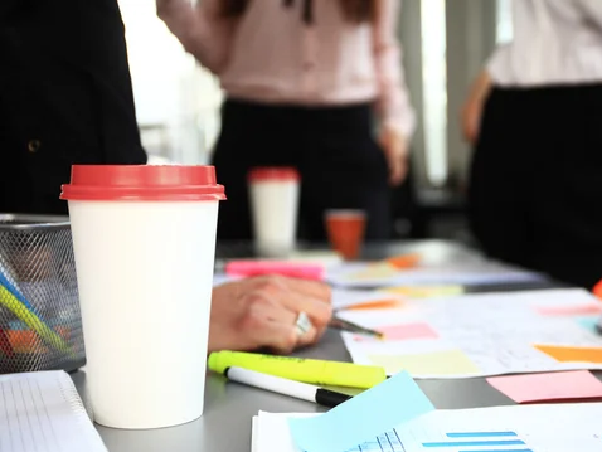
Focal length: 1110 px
(1) closest to cam between the red plastic lid at [142, 183] and the yellow highlighter at [300, 369]?
Solution: the red plastic lid
(2) which is deeper the white coffee cup at [144, 288] or the pink sticky note at [553, 387]
Solution: the pink sticky note
(3) The white document at [494, 335]: more than 200 centimeters from the lens or not? (yes/no)
Solution: no
(4) what's the real distance the pink sticky note at [553, 387] to the white coffee cup at [144, 288]
Measure in centimeters. A rough figure will do.
Solution: roughly 27 centimeters
